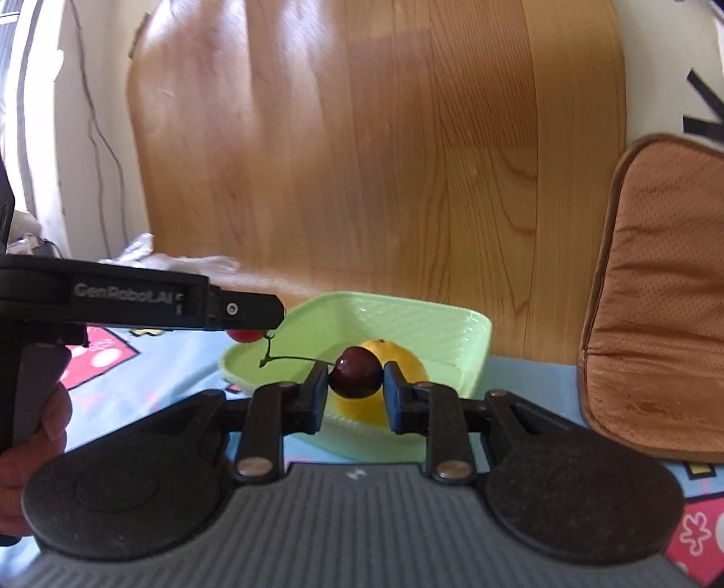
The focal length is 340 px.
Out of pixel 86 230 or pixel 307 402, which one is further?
pixel 86 230

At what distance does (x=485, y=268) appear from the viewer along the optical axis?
0.33 metres

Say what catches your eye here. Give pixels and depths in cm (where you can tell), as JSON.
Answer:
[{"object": "dark cherry", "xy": [356, 372], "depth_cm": 13.4}, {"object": "brown cushion", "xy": [665, 294]}, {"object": "green bowl", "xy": [435, 326], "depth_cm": 30.5}, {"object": "yellow fruit", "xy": [403, 358]}]

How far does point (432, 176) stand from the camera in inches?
12.27

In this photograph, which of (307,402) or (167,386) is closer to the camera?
(307,402)

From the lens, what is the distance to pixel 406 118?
0.29 m

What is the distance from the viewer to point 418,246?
356 mm

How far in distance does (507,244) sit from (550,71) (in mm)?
176

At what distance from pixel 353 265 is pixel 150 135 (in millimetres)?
464

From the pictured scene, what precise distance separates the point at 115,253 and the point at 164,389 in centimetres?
57.9

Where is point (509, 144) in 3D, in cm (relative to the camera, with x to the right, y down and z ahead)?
(13.9, -13.3, 26.1)

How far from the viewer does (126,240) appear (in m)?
0.65

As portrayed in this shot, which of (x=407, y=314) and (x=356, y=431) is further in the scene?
(x=407, y=314)

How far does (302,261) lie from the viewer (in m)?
0.44

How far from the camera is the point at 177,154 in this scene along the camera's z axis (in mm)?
478

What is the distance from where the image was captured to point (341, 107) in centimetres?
31.6

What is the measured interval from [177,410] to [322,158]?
13.13 inches

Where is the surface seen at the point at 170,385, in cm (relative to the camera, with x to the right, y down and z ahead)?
(-17.5, 8.8, 27.7)
